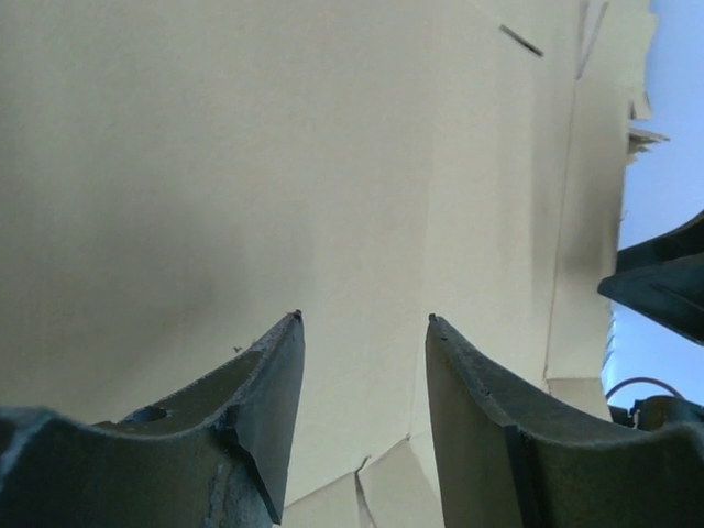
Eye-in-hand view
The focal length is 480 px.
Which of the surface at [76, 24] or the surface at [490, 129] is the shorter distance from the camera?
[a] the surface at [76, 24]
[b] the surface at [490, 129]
a
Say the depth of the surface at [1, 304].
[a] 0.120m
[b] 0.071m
a
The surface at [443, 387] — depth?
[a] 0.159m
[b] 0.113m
b
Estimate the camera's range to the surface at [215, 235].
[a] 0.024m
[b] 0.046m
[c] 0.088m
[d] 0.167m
d
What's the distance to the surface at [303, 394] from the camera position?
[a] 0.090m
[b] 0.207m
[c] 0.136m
b
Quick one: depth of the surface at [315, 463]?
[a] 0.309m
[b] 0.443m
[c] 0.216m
c
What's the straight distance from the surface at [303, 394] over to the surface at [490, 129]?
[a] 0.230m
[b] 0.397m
a
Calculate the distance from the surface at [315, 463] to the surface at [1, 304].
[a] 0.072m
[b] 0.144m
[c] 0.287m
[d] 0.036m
b
